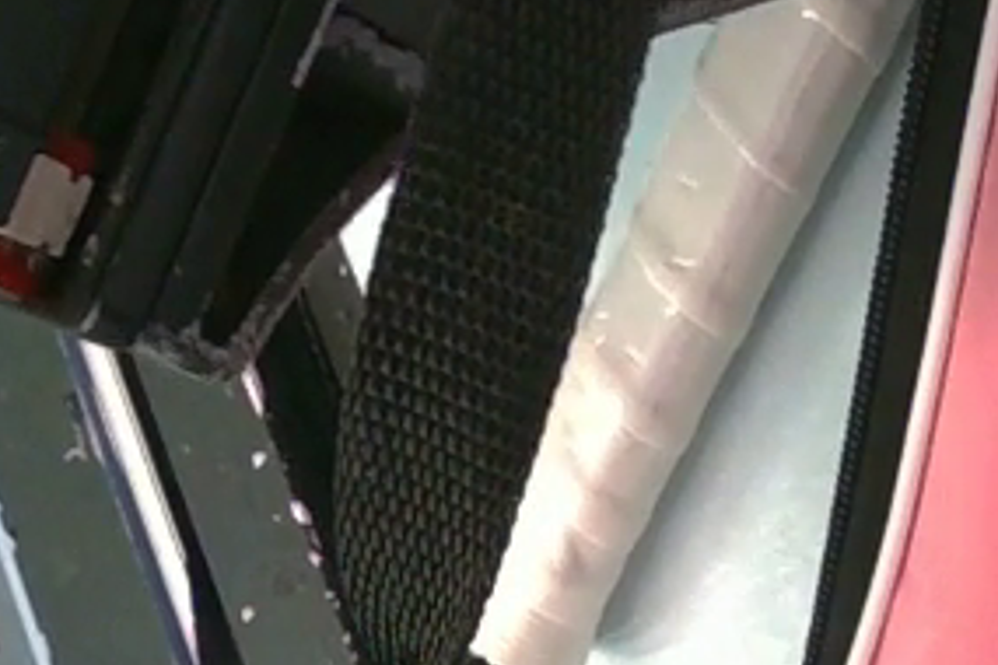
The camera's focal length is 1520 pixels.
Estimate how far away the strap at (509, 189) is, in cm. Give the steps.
Physical size: about 1.7 cm
Edge pixels: (406, 162), (603, 214)
Size in the image = sqrt((603 - 406)^2 + (214 - 162)^2) = 204 px
Depth = focal length * physical size / size in the image = 1520 * 1.7 / 204 = 12.7 cm
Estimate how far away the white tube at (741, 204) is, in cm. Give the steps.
Physical size: about 2.4 cm
Edge pixels: (661, 165), (796, 231)
Size in the image = sqrt((796 - 661)^2 + (231 - 165)^2) = 150 px
Depth = focal length * physical size / size in the image = 1520 * 2.4 / 150 = 24.3 cm
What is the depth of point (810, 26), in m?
0.223
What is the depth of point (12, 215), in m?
0.163
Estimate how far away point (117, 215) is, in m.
0.157
